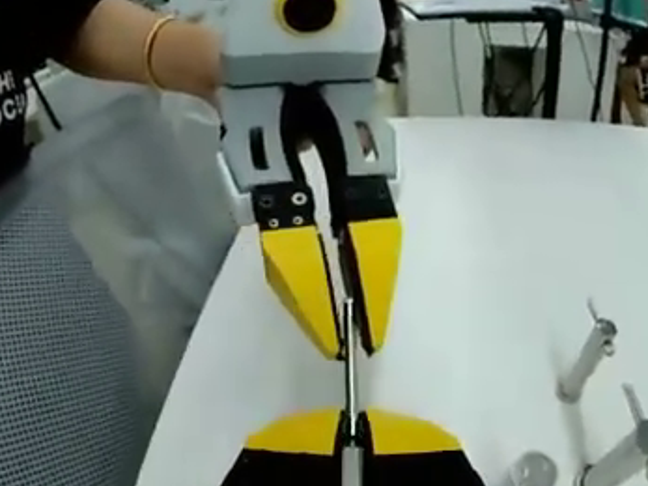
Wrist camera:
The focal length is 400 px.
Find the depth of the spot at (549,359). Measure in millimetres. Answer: 216 mm
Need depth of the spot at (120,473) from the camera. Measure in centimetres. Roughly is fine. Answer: 22 cm
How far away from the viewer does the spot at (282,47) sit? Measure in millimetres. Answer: 158 mm
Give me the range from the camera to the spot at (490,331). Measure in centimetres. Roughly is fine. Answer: 24 cm
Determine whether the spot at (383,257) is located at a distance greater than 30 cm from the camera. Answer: No
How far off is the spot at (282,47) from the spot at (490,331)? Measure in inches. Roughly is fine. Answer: 8 in
